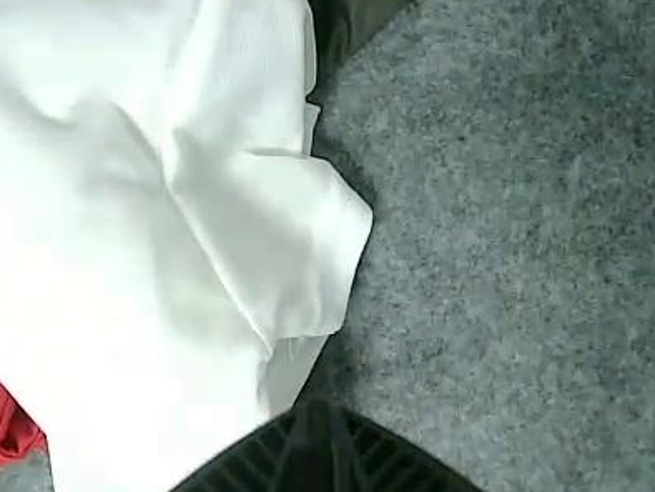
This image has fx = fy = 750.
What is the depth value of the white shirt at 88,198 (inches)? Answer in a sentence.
The distance from the camera to the white shirt at 88,198 is 7.8 inches.
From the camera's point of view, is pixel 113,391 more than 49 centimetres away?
No
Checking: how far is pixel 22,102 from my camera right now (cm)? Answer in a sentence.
The camera sees pixel 22,102 at a depth of 19.7 centimetres.
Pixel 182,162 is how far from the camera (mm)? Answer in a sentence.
The range from the camera to pixel 182,162 is 215 millimetres.
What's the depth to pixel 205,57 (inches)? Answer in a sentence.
Pixel 205,57 is at a depth of 8.2 inches.
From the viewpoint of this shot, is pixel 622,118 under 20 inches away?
Yes
